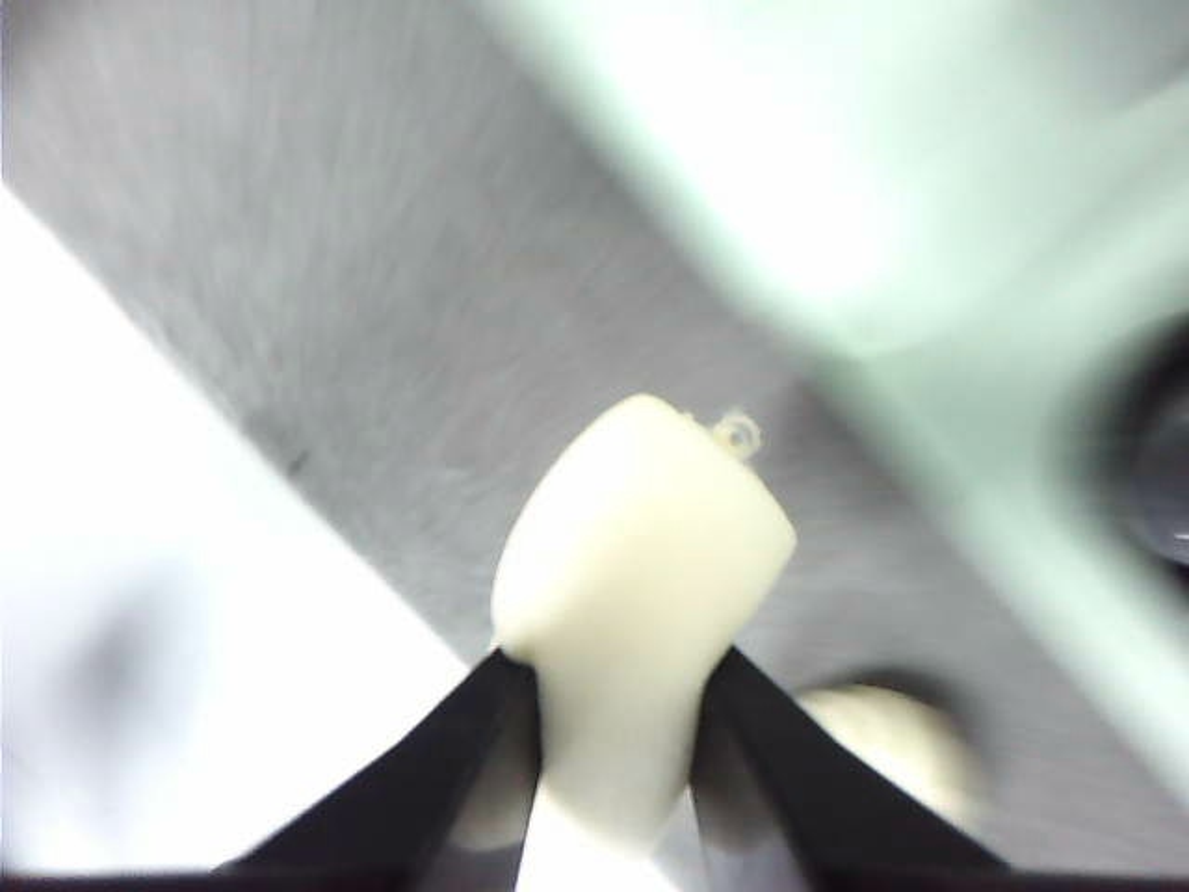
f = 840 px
(1) How much distance separates the camera from the smooth oblong bun?
Solution: About 4.0 in
(2) In the real world, how wide is the smooth oblong bun?
Solution: About 1.2 in
(3) real length of the smooth oblong bun?
Solution: About 2.0 in
